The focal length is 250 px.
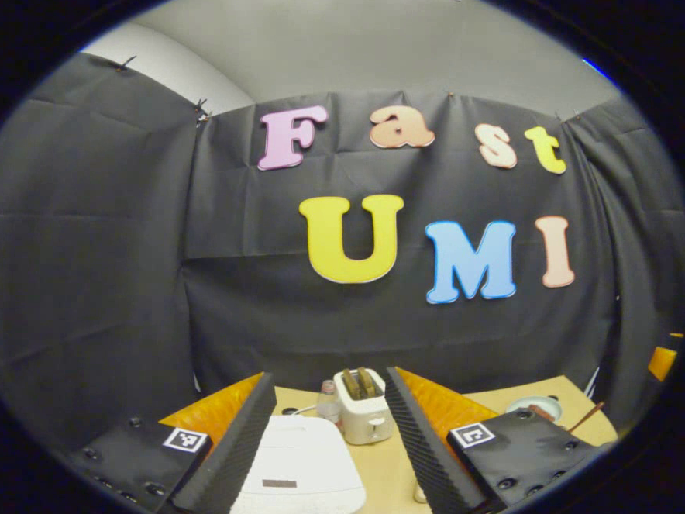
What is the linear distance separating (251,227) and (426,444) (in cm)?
95.0

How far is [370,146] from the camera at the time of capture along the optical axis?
2.900 ft

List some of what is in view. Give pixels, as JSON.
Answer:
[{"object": "closed rice cooker", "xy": [298, 469]}]

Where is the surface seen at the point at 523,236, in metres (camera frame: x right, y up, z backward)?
(0.697, 0.098, -0.766)

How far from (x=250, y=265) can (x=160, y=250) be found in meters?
0.389

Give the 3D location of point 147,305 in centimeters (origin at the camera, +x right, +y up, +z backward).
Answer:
(-71.2, -19.4, -68.7)

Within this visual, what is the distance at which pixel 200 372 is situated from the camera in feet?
2.918

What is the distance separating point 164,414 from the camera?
58.5cm

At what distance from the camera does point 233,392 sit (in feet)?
0.369

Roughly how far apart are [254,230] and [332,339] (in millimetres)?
551

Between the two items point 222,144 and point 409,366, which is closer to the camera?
point 409,366

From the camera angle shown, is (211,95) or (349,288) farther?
(211,95)

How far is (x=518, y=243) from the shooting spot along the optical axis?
0.770 metres

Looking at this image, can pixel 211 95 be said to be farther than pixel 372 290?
Yes

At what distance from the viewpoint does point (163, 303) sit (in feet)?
2.522

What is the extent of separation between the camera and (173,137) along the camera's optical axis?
2.683 feet

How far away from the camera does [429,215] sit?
0.830 metres

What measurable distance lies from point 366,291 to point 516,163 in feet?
2.841
